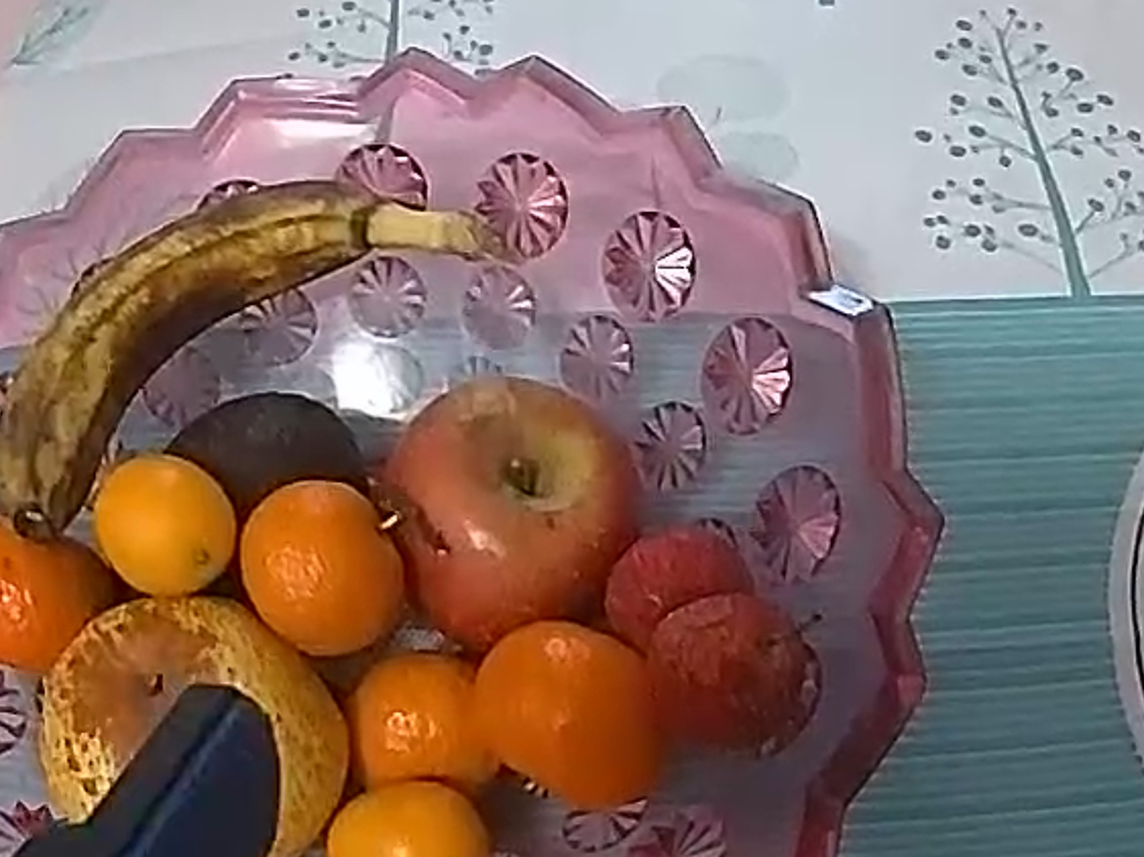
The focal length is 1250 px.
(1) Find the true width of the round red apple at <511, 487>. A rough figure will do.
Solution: 58 mm
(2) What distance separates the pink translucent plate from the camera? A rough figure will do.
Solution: 334 mm
